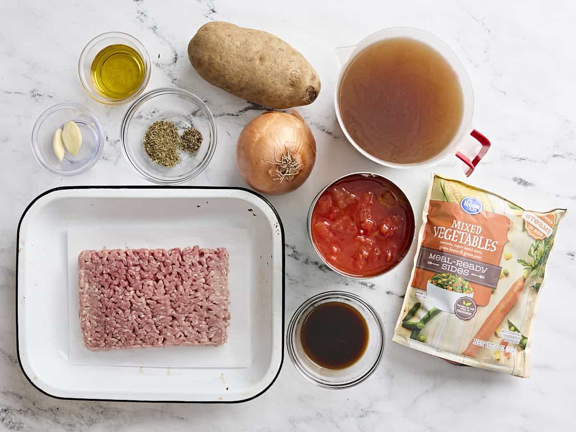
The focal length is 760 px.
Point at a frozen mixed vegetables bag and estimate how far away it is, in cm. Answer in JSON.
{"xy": [475, 278], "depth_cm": 75.9}
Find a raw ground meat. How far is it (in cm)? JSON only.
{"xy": [152, 297], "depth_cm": 75.2}
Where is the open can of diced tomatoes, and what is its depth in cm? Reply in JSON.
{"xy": [362, 225], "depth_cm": 71.6}
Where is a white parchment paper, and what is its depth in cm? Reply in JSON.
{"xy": [166, 241], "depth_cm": 77.2}
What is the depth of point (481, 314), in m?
0.77
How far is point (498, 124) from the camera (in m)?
0.79
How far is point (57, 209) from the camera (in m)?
0.75
